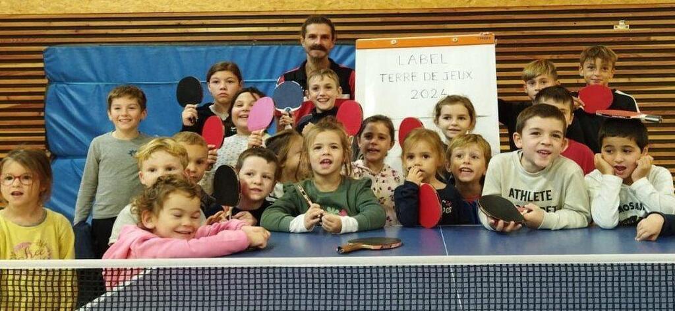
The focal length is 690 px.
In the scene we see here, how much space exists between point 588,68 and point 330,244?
3.11 metres

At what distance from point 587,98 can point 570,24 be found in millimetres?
2799

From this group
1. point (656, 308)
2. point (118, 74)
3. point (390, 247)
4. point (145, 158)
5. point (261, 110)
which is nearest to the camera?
point (656, 308)

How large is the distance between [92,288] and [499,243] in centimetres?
184

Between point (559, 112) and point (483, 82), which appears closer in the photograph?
point (559, 112)

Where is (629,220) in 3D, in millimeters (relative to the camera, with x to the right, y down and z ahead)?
(1564, 350, 3719)

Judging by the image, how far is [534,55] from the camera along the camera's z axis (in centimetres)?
769

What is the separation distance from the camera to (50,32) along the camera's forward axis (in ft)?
25.8

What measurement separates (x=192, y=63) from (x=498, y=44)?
3.35m

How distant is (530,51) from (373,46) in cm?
268

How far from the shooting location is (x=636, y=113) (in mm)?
3844

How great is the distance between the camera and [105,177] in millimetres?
4668

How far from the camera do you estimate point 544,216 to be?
3.58m

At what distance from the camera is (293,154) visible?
441cm

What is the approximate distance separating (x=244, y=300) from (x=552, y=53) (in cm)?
606

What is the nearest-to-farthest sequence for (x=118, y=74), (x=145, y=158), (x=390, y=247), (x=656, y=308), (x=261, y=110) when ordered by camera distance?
1. (x=656, y=308)
2. (x=390, y=247)
3. (x=145, y=158)
4. (x=261, y=110)
5. (x=118, y=74)

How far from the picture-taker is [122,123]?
15.4ft

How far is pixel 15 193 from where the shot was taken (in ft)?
11.8

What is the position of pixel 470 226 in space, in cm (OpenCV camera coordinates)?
(74, 39, 384)

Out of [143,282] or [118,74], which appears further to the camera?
[118,74]

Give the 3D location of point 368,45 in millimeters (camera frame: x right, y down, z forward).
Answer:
(260, -910, 5766)

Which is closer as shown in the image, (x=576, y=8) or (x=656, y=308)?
(x=656, y=308)

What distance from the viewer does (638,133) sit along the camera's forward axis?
12.2 feet
